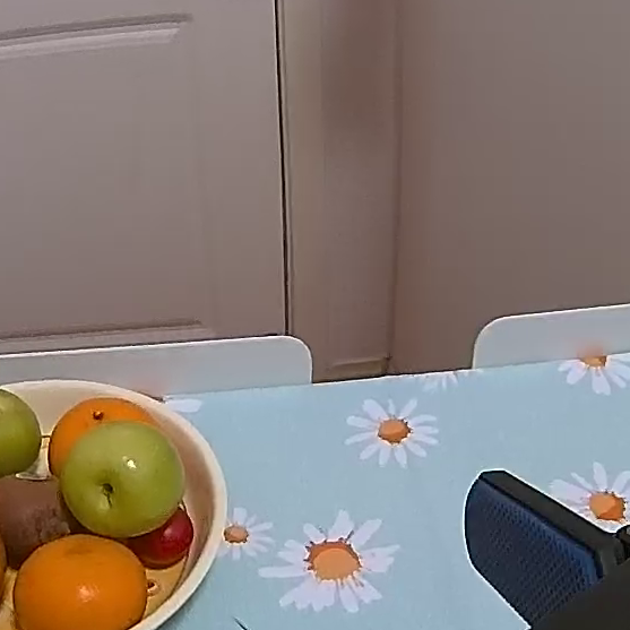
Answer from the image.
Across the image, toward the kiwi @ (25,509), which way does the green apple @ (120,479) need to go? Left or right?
Left.
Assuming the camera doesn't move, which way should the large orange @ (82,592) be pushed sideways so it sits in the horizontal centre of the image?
Right.
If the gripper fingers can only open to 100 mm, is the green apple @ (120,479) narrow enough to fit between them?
Yes.
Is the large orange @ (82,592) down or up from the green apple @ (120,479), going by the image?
Down.
